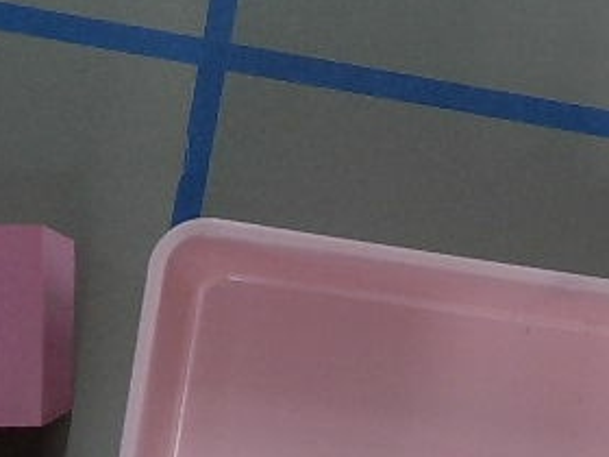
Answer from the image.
### Straight-line distance, point (409, 40) to point (75, 233)?
A: 2.5in
B: 3.7in
C: 5.6in
D: 1.6in
C

### Straight-line distance, point (464, 25) to point (53, 66)?
A: 6.0in
B: 3.1in
A

### Straight-line distance, point (192, 138) to point (303, 305)?
A: 1.7in
B: 2.9in
C: 1.0in
D: 4.8in
B

### Find the distance between point (75, 233) and the camera.
A: 14.2in
B: 31.1in
A

### From this vantage point, how far off is point (431, 109)?
A: 14.8in
B: 87.4in
C: 48.3in
D: 26.7in
A

